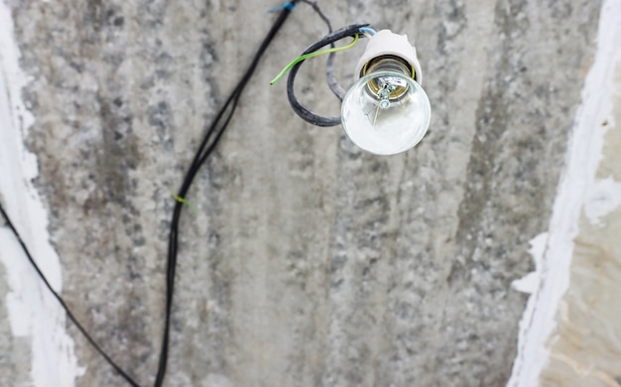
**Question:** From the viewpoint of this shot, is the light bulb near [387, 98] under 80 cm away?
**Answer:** yes

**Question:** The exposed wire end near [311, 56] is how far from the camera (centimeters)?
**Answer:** 43.5 cm

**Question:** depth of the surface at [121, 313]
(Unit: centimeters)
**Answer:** 64.8 cm

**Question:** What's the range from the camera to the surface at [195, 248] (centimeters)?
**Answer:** 62.9 cm

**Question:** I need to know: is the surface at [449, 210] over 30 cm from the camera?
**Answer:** yes

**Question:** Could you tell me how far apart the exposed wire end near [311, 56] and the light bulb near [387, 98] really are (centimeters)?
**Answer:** 7.3 cm

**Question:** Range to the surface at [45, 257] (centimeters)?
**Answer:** 61.4 cm

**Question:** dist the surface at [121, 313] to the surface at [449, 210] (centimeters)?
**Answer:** 37.7 cm

